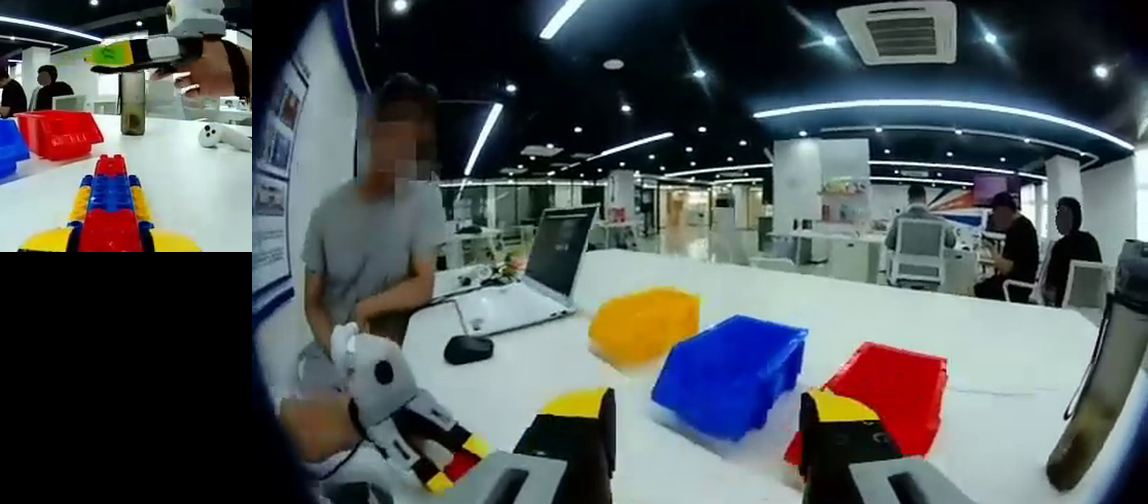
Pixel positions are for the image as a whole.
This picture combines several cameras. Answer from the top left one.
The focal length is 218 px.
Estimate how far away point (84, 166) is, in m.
0.353
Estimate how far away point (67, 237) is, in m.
0.094
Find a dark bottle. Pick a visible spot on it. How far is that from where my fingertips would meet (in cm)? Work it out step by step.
Where the fingertips would meet: at (98, 215), depth ≈ 12.4 cm
Dark bottle: at (132, 103), depth ≈ 61.0 cm
Ahead = object depth - fingertip depth = 61.0 - 12.4 = 48.6 cm
Right of the fingertips ≈ 8.6 cm
Down from the fingertips ≈ -13.2 cm
Distance = sqrt(ahead^2 + right^2 + down^2) = sqrt(48.6^2 + 8.6^2 + (-13.2)^2) = 51.1 cm
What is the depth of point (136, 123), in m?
0.613
